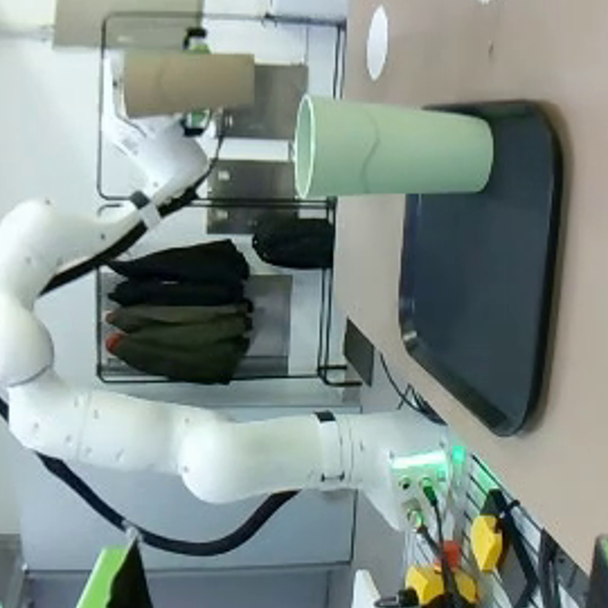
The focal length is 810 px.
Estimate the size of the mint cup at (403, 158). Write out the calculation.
Real span ~ 17.1 cm
Edge pixels: (296, 145), (490, 169)
Span in the image = sqrt((490 - 296)**2 + (169 - 145)**2) = 195 px
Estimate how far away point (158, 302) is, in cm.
422.7
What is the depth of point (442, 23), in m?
0.79
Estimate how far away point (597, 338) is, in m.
0.52
